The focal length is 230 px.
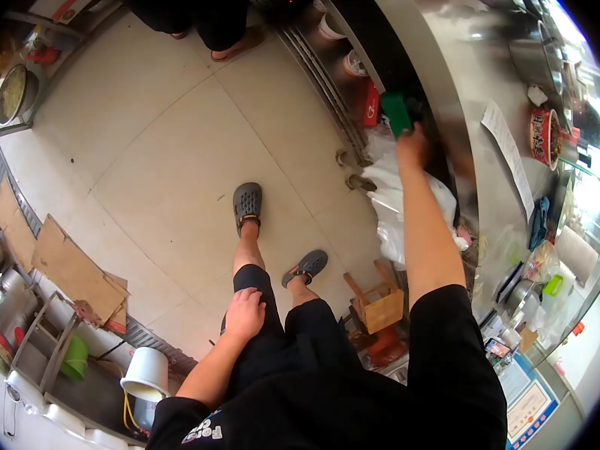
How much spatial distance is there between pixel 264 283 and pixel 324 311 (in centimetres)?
23.6

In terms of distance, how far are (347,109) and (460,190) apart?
543 mm

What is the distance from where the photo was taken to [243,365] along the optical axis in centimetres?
41.9

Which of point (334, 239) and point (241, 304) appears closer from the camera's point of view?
point (241, 304)

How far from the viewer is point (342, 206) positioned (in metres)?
1.127

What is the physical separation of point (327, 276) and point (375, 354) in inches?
27.86

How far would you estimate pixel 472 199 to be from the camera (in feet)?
1.055

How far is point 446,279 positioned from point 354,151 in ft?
2.142

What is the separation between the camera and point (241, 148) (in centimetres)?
90.0

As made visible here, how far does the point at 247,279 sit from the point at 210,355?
316mm

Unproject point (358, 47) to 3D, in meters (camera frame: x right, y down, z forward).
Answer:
(0.150, -0.430, 0.432)

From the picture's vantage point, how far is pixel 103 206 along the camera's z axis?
0.806 meters

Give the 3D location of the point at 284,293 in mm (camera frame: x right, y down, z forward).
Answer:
(-81, 357, 1187)

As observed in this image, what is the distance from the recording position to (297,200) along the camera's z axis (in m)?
1.061

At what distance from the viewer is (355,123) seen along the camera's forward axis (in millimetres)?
774

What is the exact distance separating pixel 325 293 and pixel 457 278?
1102 mm

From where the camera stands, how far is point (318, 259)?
1.173m

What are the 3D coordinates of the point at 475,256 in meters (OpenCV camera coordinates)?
(0.373, 0.063, 0.387)

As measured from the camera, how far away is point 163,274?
1042 mm
